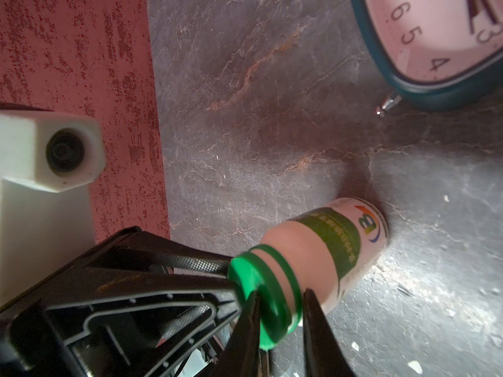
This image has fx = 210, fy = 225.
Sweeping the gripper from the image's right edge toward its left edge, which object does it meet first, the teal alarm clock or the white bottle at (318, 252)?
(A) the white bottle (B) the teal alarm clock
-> (B) the teal alarm clock
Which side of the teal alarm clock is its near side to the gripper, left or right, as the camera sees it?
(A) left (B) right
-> (A) left
